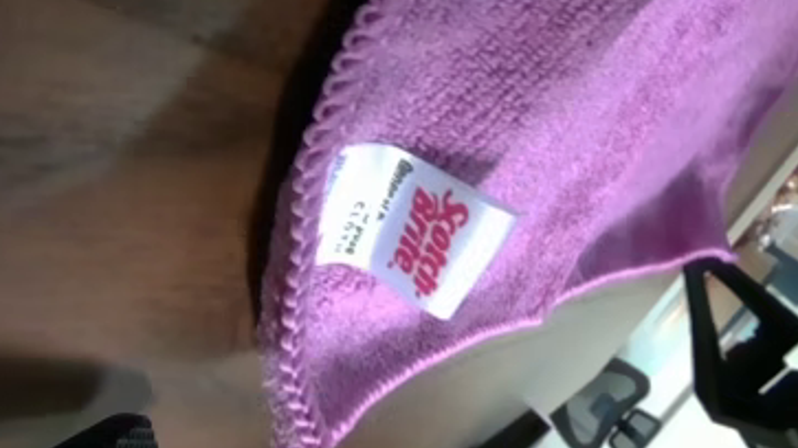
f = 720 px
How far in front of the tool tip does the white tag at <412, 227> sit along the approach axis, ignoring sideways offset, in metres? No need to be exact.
0.02 metres in the pointing direction.
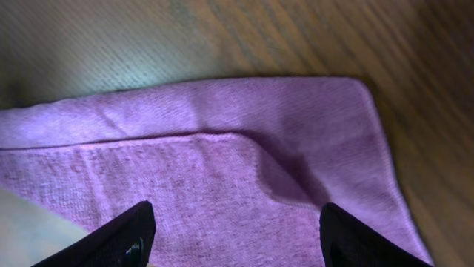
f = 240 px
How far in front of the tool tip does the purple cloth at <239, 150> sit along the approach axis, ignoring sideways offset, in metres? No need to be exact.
0.07 metres in the pointing direction.
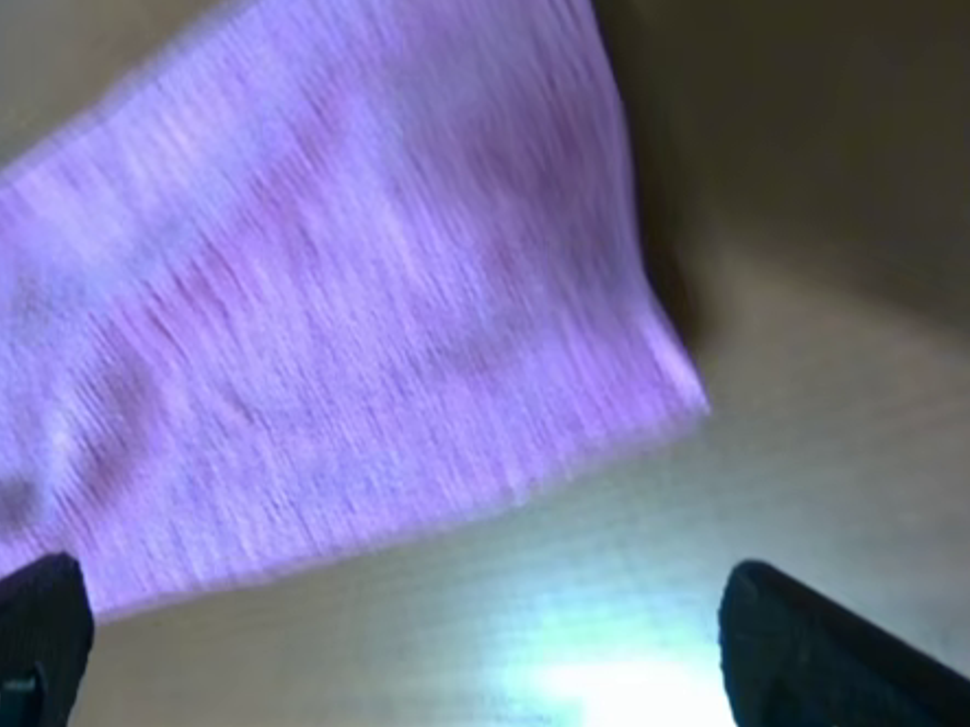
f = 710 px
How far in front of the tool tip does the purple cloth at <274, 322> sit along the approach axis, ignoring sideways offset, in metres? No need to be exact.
0.13 metres in the pointing direction.
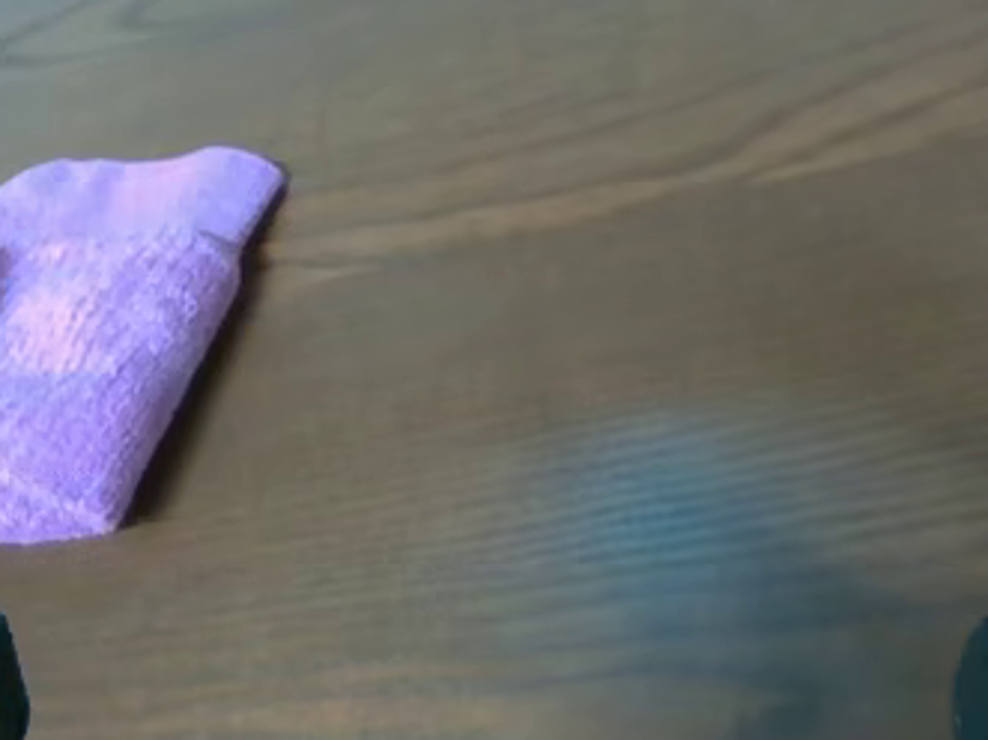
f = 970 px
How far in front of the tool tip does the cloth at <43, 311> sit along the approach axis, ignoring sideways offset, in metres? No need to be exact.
0.26 metres in the pointing direction.
